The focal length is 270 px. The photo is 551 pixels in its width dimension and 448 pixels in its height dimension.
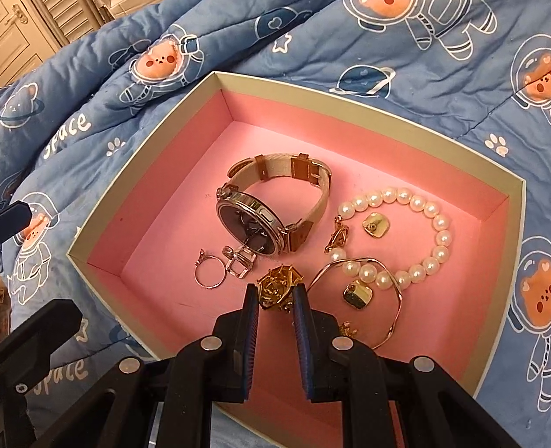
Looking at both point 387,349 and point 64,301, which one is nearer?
point 64,301

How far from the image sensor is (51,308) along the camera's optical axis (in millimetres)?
65

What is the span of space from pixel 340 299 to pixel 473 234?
0.302 feet

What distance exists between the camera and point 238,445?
10.6cm

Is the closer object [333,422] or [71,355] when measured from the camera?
[333,422]

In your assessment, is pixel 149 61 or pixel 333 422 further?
pixel 149 61

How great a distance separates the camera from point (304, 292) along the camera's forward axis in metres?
0.11

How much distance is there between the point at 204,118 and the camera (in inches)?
6.72

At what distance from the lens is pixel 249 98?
0.16 m

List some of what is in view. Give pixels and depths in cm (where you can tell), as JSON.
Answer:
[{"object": "gold openwork ornament", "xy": [279, 285], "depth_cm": 12.5}, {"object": "gold bangle", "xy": [388, 312]}, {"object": "watch", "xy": [261, 211], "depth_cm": 11.9}, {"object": "pearl bracelet", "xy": [419, 237]}]

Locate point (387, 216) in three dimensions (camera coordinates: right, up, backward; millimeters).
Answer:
(65, 4, -146)

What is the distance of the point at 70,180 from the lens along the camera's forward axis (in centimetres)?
18.7

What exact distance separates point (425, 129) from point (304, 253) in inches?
3.60

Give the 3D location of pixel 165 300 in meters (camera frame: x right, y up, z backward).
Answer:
(-0.067, -0.047, -0.149)

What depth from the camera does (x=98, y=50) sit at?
17.1cm

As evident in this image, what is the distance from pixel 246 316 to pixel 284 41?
0.21 meters

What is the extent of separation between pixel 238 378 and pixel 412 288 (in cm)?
10.3

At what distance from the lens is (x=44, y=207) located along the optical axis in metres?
0.18
